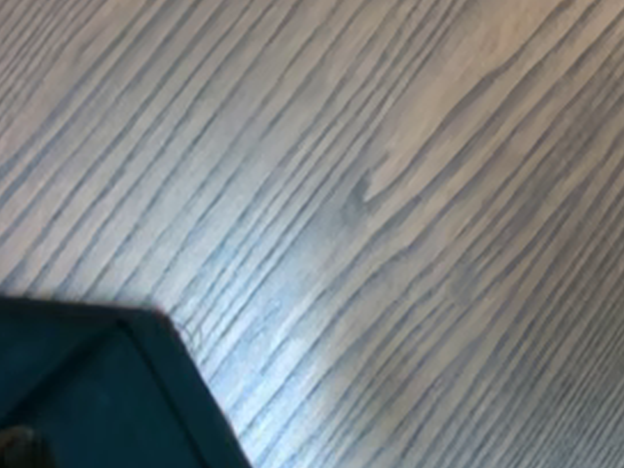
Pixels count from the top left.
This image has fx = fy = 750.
the point at (180,409) observed depth (cm): 29.0
the point at (290,416) camera range (cm): 28.6
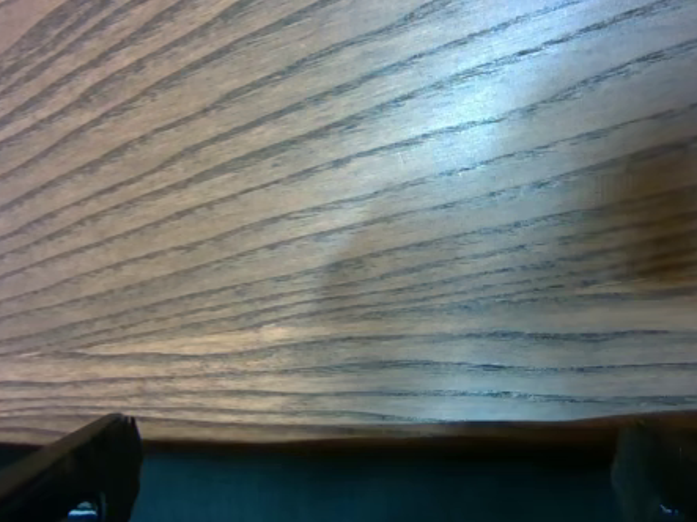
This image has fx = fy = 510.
the point at (564,447) observed depth (cm): 13.7
the point at (88,321) camera range (cm): 19.4
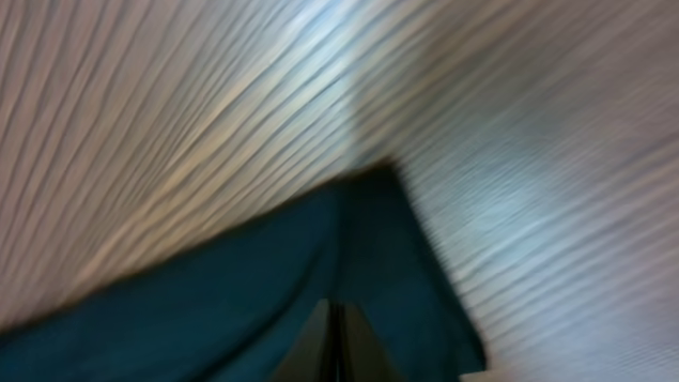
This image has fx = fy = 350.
the point at (416,104) observed depth (cm): 17.1
the point at (461,72) camera range (cm): 16.2
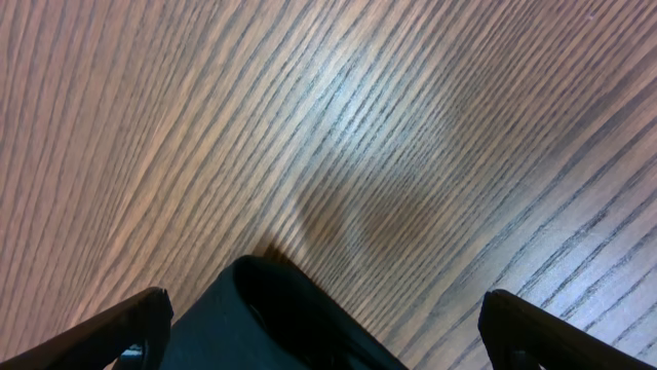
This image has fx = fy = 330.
the point at (305,66) observed depth (cm): 15.5
the point at (56,347) camera range (cm): 6.0
